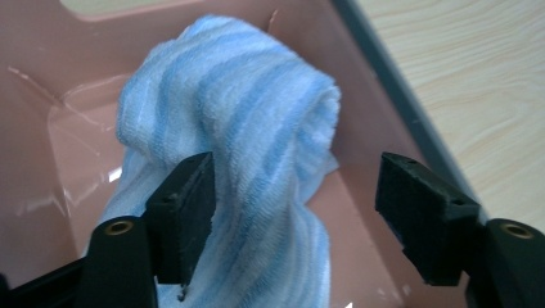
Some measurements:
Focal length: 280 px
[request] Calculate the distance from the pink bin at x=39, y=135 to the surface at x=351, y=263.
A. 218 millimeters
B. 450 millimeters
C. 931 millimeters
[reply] A. 218 millimeters
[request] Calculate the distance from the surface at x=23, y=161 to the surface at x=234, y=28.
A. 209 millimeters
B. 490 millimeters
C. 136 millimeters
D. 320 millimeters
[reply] C. 136 millimeters
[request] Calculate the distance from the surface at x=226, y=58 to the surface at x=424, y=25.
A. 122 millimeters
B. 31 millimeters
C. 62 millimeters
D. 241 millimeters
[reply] D. 241 millimeters
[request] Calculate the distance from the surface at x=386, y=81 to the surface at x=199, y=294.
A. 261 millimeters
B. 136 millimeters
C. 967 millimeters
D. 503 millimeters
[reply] B. 136 millimeters
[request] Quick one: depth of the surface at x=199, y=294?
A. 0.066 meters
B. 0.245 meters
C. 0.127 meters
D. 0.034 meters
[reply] C. 0.127 meters
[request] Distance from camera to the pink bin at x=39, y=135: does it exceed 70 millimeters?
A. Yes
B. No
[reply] A. Yes
